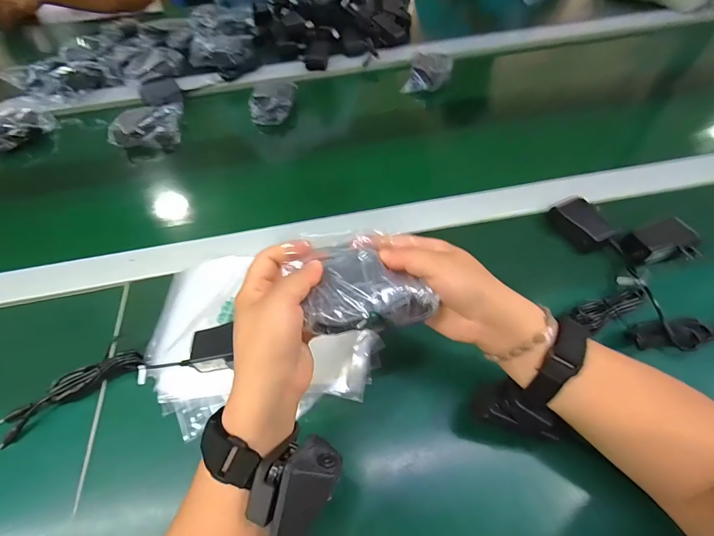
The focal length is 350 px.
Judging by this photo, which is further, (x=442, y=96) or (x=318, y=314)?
(x=442, y=96)

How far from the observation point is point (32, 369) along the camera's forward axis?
0.447 m

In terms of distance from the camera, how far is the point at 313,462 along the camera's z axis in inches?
7.80

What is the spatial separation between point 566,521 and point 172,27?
112.5 cm

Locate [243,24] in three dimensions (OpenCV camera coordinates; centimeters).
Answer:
(-26.2, -56.4, 80.0)

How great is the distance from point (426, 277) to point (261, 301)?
0.399ft

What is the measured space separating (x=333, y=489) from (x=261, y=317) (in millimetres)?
197

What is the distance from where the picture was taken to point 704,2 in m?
0.758

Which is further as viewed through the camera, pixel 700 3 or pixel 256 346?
pixel 700 3

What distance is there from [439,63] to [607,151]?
1.025 m

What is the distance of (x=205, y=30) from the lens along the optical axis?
0.800 meters

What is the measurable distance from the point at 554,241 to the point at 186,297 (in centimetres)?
46.7

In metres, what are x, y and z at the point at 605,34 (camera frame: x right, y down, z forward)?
(0.709, -0.666, 0.986)

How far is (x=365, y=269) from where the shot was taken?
10.52 inches

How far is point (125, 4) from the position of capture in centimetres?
96.7

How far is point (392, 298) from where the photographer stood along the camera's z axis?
0.835 ft

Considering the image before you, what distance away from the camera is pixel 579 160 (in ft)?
4.756

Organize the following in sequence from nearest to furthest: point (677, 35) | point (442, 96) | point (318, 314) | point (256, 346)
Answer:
point (256, 346)
point (318, 314)
point (677, 35)
point (442, 96)

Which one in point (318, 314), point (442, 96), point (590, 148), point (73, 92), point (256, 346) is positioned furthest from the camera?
point (442, 96)

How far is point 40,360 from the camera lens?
458mm

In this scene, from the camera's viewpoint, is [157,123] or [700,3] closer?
[157,123]

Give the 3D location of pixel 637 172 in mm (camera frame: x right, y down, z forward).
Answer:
(663, -226, 815)

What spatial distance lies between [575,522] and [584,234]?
302 mm
